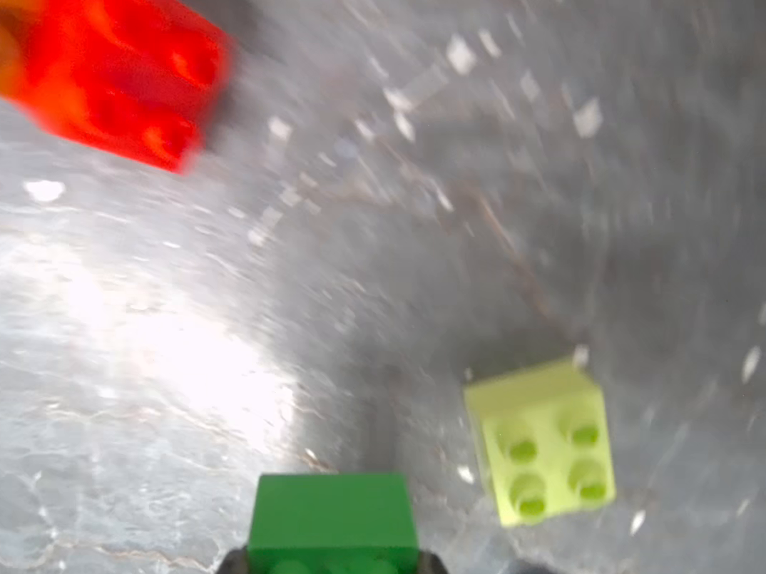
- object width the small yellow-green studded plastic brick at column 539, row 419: 3 cm
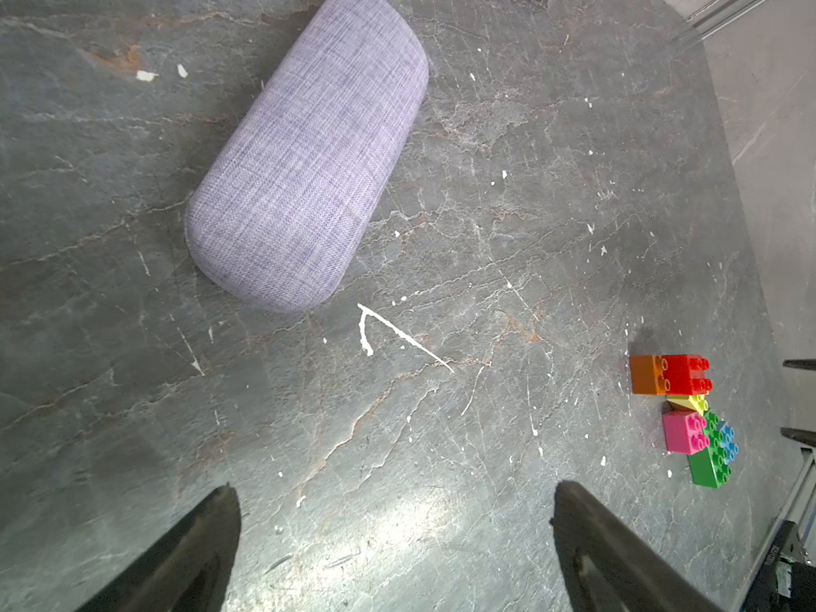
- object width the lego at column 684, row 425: 4 cm
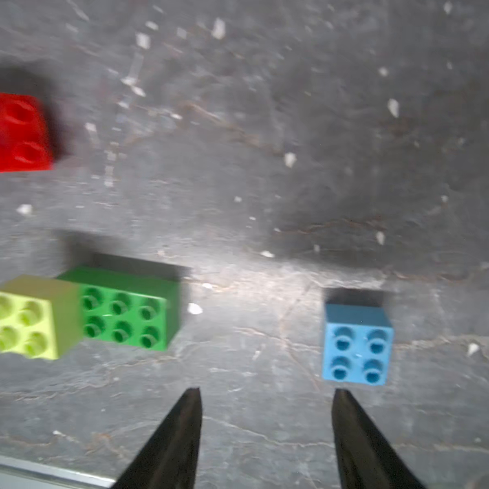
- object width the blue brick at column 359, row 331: 3 cm
